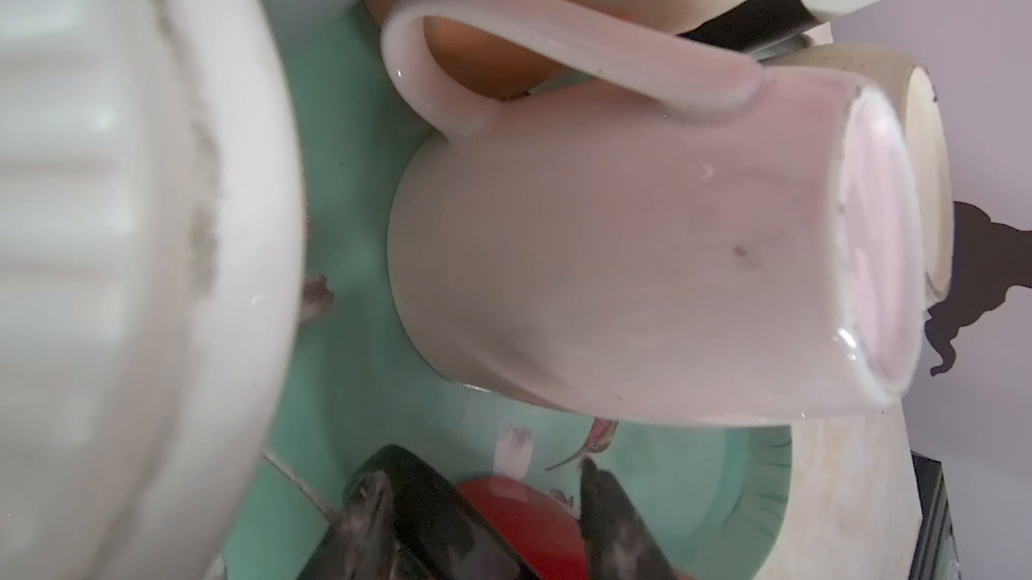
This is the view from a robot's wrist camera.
**Question:** Reading the photo row by row from the top, which of the mug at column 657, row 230 or the handle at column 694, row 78 would you reach first?
**Answer:** the handle

**Question:** Would turning the camera to the right make the handle drift toward the edge of the frame?
**Answer:** no

**Question:** Suppose the handle gets flicked horizontally so it leaves the picture as soon as possible. Does it go left or right?
**Answer:** right

